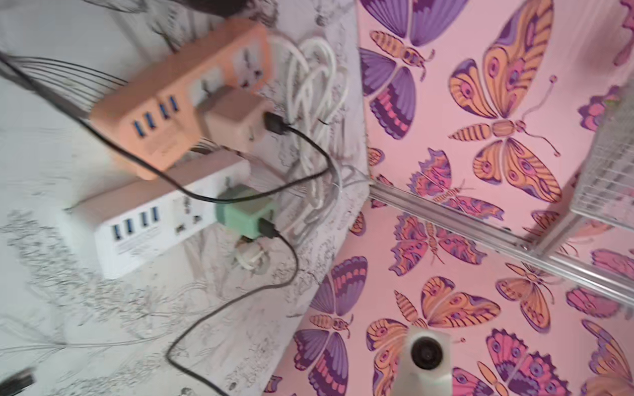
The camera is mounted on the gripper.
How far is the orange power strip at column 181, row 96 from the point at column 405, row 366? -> 24.5cm.
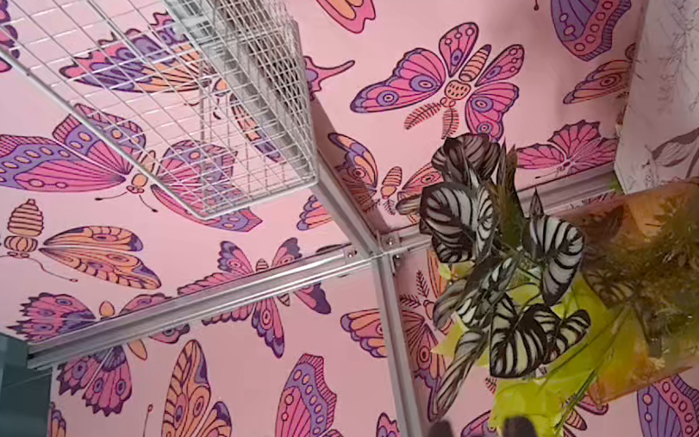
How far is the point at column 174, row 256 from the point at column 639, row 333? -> 66.5cm.
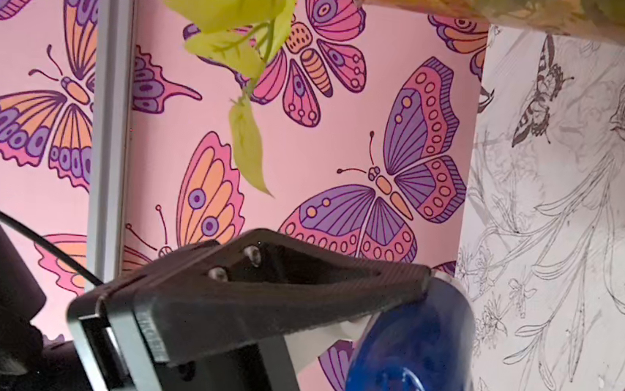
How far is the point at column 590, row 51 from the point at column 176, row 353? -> 32.6cm.
